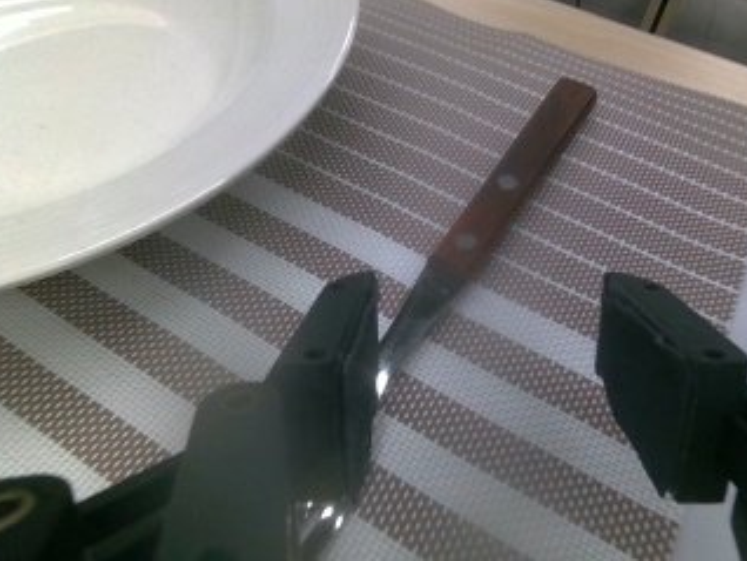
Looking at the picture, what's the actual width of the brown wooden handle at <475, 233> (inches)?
0.5 inches or so.
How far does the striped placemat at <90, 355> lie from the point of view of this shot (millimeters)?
Estimated at 128 millimeters.
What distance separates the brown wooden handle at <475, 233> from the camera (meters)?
The brown wooden handle at <475, 233> sits about 0.148 meters away.
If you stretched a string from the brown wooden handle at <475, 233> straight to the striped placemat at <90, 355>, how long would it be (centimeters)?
Looks like 10.6 centimeters.
